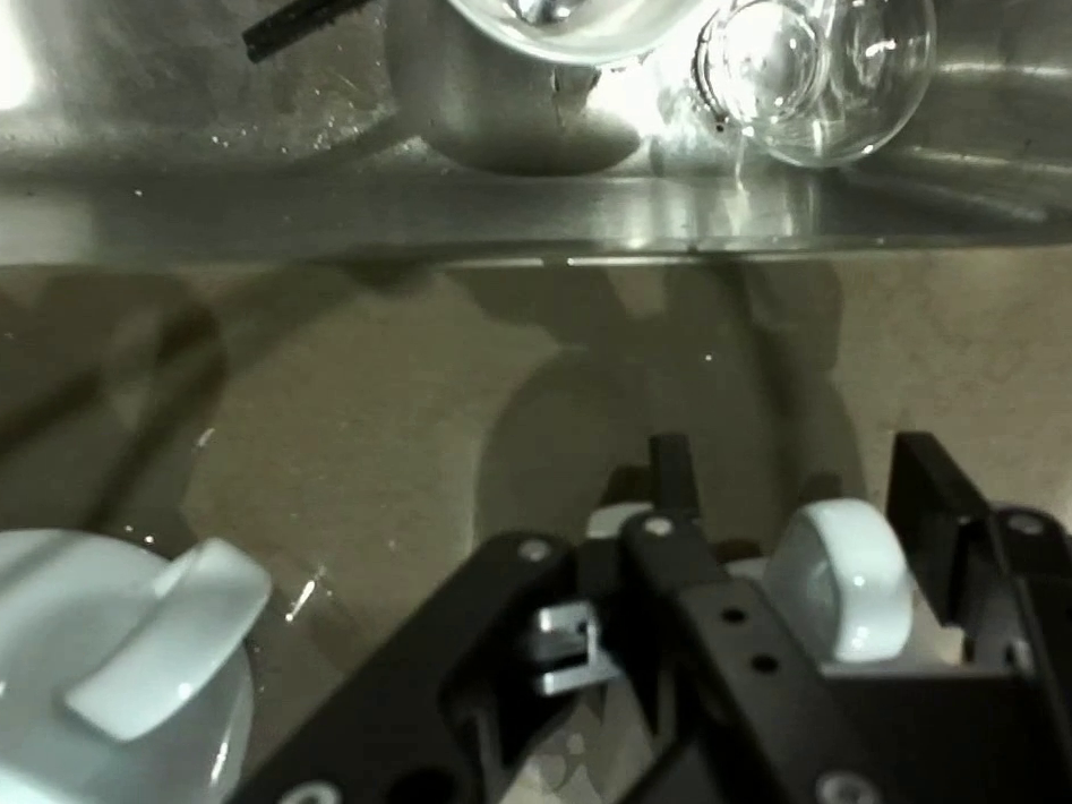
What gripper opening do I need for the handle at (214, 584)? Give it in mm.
About 13 mm.
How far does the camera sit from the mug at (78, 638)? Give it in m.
About 0.142 m.
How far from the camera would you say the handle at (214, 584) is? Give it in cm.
About 13.2 cm.
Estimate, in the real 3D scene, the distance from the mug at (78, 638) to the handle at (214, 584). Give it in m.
About 0.033 m.
